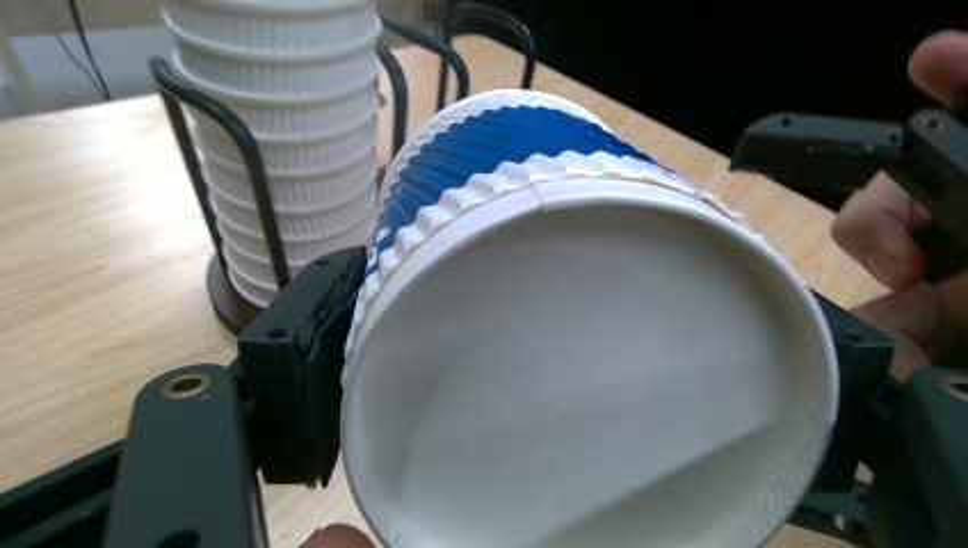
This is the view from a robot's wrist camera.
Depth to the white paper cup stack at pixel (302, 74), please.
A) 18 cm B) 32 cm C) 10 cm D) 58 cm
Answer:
A
